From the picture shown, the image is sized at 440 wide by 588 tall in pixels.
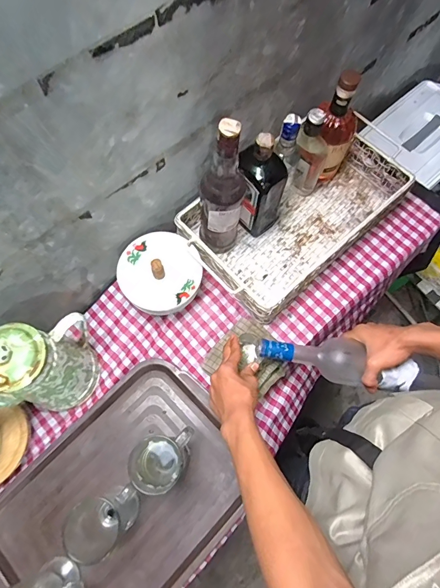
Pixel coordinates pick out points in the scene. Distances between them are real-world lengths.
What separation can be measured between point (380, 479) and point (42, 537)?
55.0cm

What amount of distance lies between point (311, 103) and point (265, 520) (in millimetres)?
757

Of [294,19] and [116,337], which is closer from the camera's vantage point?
[294,19]

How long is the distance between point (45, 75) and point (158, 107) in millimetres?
162

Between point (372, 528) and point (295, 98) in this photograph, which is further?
point (295, 98)

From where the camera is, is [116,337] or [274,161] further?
[116,337]

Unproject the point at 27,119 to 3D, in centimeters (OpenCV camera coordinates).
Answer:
(-20.4, -18.4, 37.8)

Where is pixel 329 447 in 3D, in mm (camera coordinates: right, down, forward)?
(148, 207, 483)

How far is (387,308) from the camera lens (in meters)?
1.46

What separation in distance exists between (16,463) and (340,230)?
74.1cm

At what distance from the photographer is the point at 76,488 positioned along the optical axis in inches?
24.13

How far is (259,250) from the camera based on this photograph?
72.9 cm

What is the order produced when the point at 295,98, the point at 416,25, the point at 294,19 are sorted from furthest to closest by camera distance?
the point at 416,25 → the point at 295,98 → the point at 294,19

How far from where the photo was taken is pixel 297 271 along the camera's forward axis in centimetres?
71.0

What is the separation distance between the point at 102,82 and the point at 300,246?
1.509ft

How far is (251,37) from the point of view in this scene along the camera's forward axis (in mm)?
514

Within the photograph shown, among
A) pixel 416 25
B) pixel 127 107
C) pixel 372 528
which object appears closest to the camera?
pixel 372 528

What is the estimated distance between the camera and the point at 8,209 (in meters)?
0.44

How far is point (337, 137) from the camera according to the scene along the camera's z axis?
667mm

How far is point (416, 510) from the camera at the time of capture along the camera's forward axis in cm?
30.3

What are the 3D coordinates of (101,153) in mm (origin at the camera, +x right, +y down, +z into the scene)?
(-158, -188, 479)

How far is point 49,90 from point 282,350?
1.510 feet

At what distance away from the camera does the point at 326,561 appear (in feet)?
1.05
